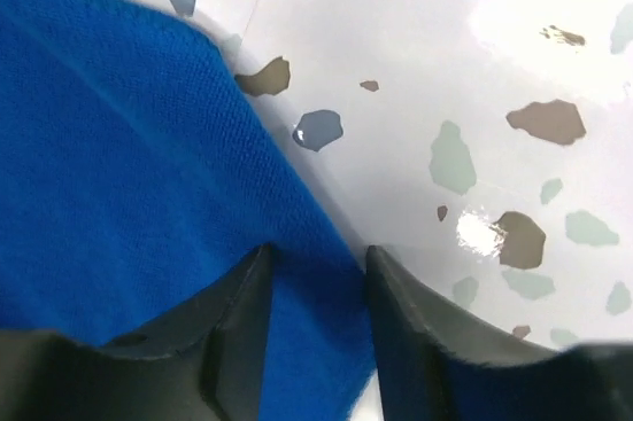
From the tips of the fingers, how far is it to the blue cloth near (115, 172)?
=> 7.4cm.
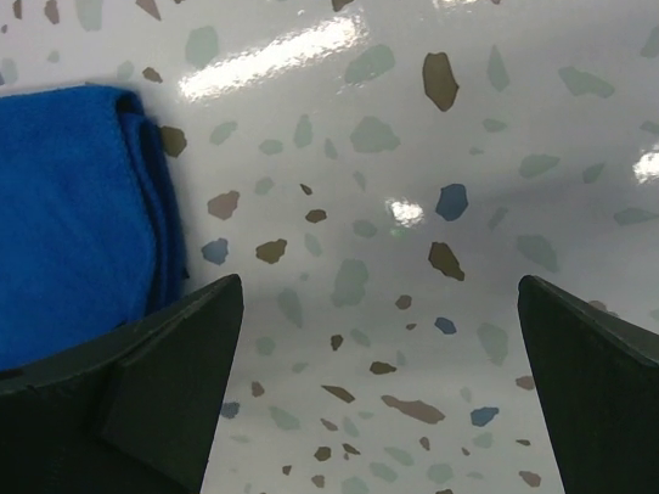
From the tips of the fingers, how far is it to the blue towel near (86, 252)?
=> 18.6cm.
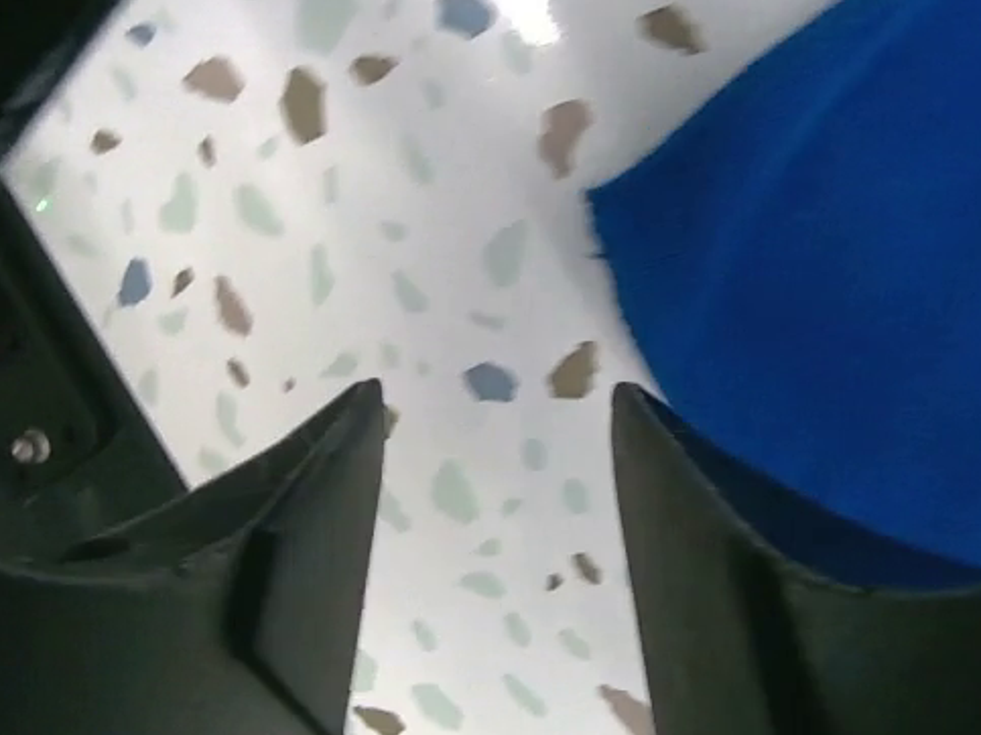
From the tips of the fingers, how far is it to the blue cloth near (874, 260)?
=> 9.3cm.
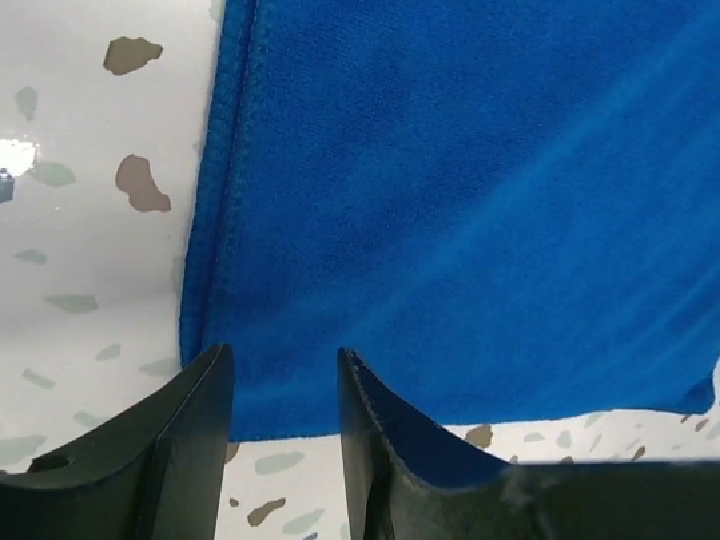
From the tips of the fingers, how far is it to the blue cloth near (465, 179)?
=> 9.2cm.
